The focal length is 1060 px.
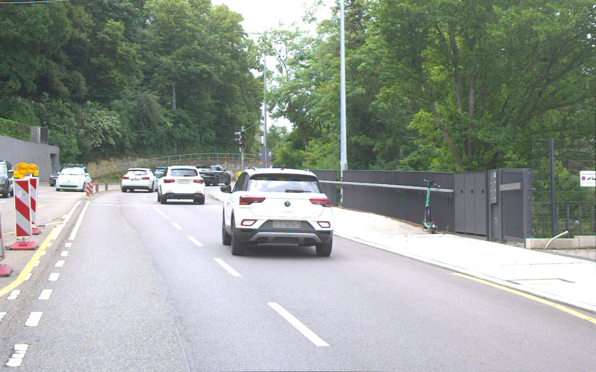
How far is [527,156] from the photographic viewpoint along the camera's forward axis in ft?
90.3

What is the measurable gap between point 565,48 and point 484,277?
10.5 metres

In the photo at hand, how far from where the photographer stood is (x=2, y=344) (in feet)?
29.9

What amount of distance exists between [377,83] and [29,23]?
42224 millimetres

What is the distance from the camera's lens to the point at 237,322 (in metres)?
10.6

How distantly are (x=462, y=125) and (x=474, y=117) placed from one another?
5.87 ft

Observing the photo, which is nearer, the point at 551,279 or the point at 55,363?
the point at 55,363

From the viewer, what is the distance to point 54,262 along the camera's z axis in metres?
16.7

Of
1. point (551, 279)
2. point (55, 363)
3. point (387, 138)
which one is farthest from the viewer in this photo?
point (387, 138)

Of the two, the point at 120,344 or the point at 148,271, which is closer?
the point at 120,344

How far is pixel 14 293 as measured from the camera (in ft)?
41.2

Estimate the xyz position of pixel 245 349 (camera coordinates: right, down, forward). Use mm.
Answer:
(-434, 1419, 9089)

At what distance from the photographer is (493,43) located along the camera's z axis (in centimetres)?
2524

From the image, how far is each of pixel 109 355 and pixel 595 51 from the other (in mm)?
18444

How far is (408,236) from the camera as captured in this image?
24.5 metres

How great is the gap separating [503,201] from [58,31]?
6278cm

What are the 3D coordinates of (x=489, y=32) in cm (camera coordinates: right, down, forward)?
(453, -349, 2493)

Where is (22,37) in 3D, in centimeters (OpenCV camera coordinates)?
(-2021, -1067, 7857)

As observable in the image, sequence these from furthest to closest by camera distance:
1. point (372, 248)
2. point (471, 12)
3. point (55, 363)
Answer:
point (471, 12) → point (372, 248) → point (55, 363)

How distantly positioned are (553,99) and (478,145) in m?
2.18

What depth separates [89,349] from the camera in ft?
29.1

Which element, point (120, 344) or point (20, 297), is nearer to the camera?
point (120, 344)

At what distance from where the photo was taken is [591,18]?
2305 centimetres
